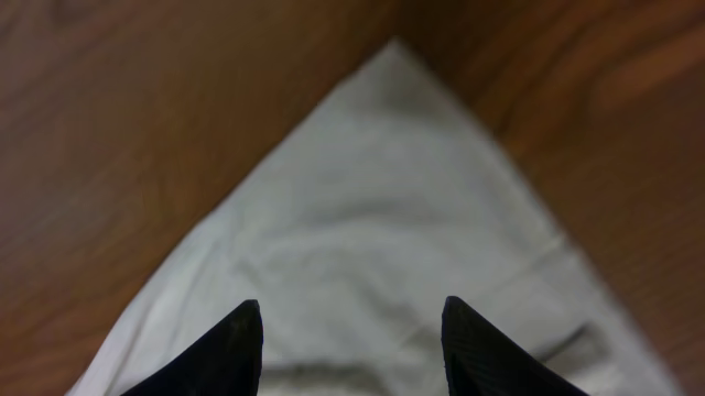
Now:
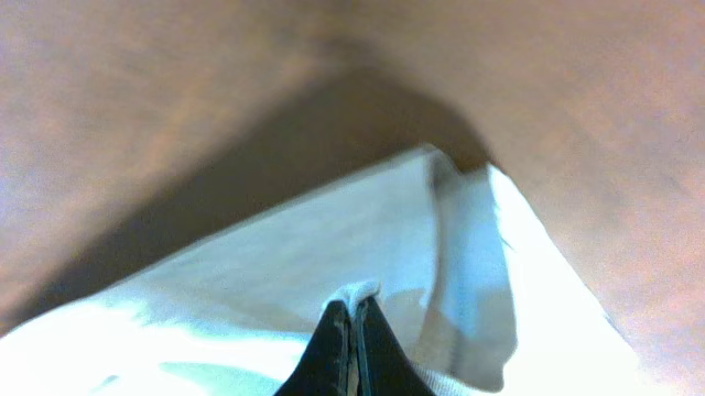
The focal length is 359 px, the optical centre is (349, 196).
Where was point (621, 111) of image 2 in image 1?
out of view
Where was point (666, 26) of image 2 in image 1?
out of view
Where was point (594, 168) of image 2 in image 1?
out of view
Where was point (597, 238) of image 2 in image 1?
out of view
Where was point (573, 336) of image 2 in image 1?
out of view
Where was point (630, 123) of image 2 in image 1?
out of view
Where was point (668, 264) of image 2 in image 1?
out of view
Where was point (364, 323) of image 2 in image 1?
on the gripper
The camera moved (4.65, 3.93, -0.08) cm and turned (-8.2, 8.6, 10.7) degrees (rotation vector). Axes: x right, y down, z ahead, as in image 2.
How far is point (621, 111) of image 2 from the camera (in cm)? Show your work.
Same point in image 1: out of view, so can't triangulate
Estimated depth: about 19.2 cm
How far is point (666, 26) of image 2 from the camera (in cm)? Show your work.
Same point in image 1: out of view, so can't triangulate
Estimated depth: about 18.2 cm
